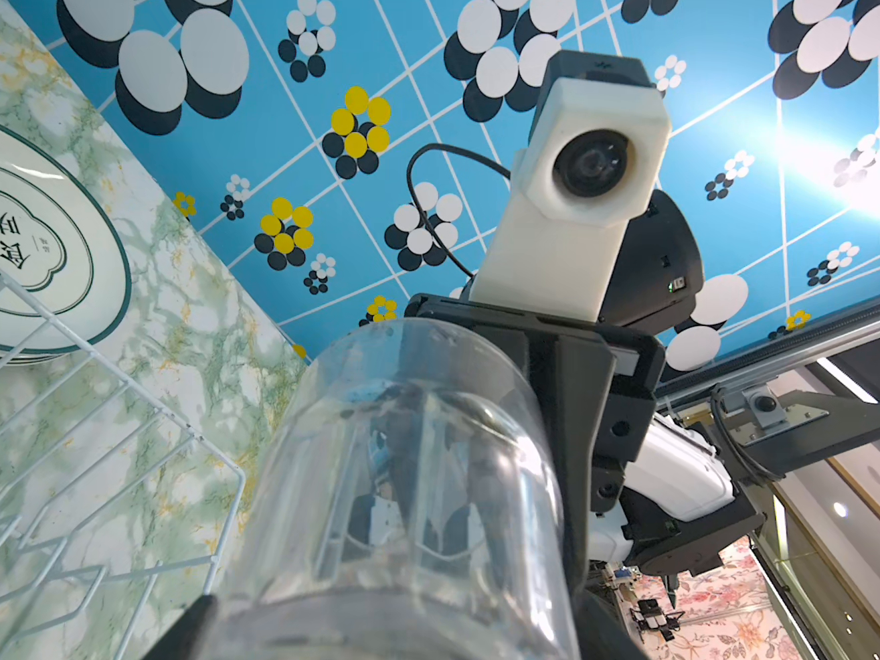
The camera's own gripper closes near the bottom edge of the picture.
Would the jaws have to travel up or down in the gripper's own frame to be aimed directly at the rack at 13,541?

Down.

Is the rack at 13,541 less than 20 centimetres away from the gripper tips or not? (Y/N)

N.

